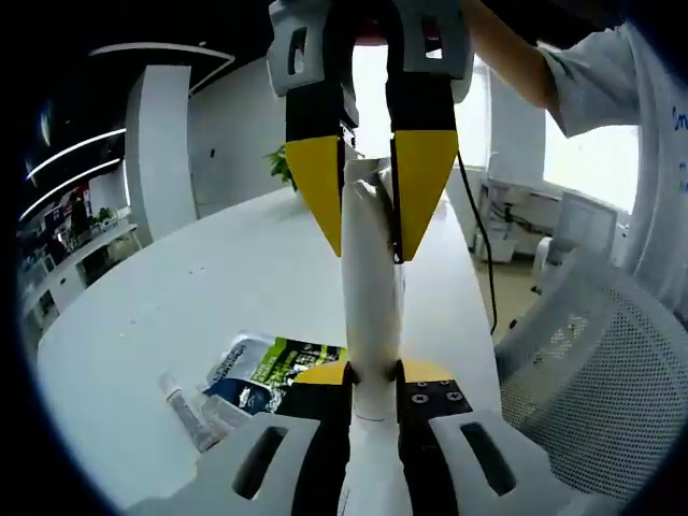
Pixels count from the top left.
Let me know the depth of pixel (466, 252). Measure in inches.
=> 19.5 in
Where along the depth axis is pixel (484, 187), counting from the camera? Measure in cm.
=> 190.0 cm
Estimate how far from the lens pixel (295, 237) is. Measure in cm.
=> 59.7 cm
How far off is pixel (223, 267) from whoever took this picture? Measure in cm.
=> 44.5 cm
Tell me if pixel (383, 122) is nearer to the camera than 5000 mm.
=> yes
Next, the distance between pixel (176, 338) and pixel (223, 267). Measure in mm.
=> 231 mm
